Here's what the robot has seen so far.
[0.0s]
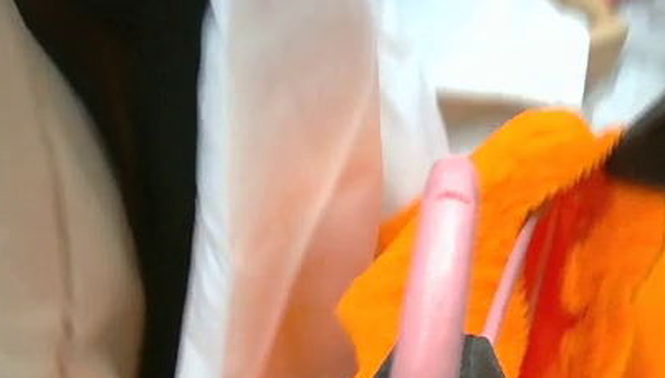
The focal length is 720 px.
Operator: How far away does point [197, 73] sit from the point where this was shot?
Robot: 0.235 metres
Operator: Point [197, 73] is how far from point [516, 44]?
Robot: 0.338 metres
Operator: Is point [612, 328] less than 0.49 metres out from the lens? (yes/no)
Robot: yes
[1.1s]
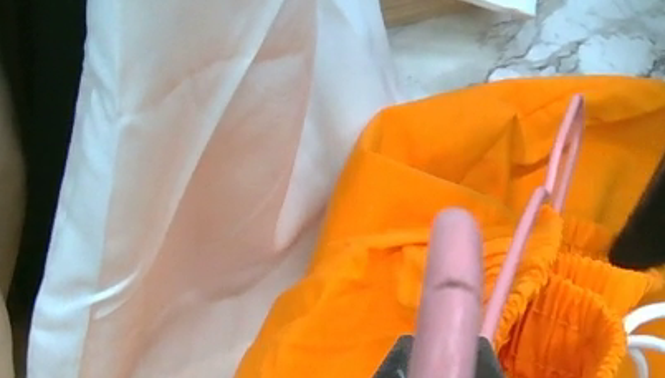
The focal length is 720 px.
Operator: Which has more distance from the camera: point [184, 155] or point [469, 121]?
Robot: point [469, 121]
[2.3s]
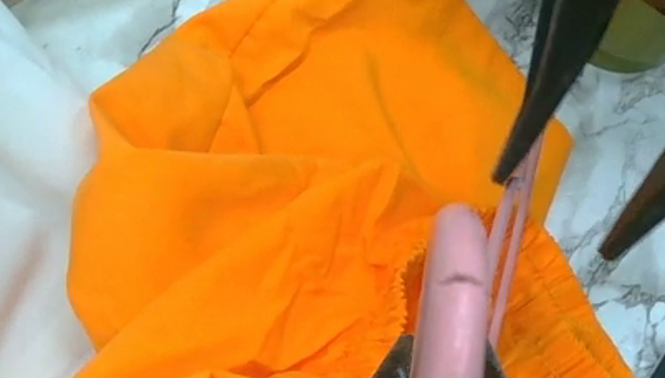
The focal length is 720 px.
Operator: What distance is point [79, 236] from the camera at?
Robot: 0.340 metres
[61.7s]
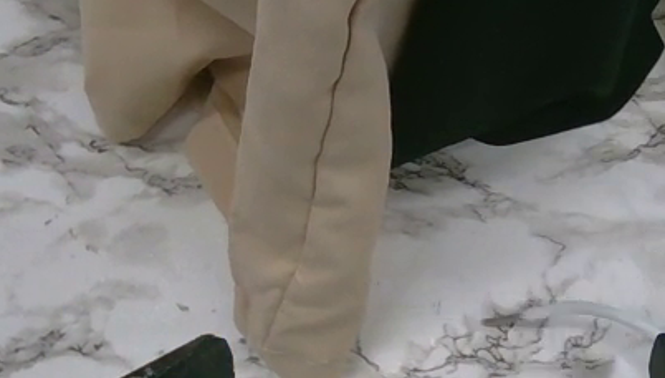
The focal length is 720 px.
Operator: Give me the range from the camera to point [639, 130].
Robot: 0.354 metres
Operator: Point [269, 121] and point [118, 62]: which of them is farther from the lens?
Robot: point [118, 62]
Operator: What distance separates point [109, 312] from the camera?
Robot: 0.356 metres
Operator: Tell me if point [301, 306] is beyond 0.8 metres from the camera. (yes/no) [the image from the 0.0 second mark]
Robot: no
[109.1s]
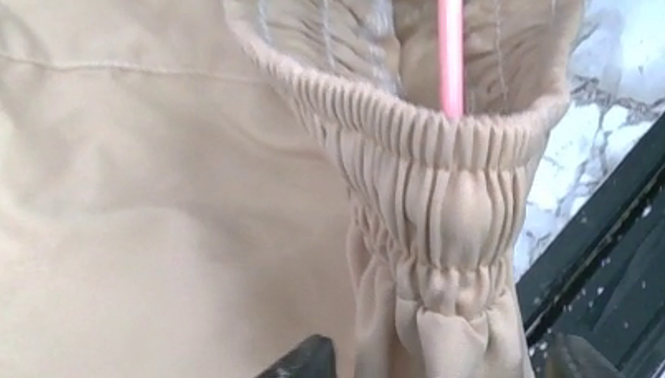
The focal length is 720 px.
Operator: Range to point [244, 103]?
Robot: 0.296 metres
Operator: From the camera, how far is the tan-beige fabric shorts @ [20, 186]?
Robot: 0.275 metres
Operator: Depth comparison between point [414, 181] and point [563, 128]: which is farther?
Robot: point [563, 128]
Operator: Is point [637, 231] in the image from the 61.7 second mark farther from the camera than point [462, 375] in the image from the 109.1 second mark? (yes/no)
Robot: yes
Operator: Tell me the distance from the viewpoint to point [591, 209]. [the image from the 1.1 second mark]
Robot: 0.439 metres
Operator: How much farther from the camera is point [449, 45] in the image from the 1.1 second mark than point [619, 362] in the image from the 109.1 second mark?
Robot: 0.185 metres
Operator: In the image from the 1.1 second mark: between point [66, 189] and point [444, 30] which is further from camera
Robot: point [444, 30]
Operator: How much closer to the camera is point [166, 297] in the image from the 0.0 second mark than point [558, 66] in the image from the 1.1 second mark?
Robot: 0.175 metres
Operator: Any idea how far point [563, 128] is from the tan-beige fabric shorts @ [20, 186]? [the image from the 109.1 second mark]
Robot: 0.221 metres
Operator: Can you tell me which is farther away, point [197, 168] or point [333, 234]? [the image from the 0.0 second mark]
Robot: point [333, 234]
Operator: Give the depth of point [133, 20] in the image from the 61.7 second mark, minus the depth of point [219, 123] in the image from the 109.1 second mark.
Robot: 0.046 metres
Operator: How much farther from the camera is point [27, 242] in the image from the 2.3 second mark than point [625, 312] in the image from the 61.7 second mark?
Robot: 0.054 metres
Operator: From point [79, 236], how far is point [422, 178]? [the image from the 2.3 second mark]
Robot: 0.168 metres
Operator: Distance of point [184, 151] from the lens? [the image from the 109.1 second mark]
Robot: 0.289 metres
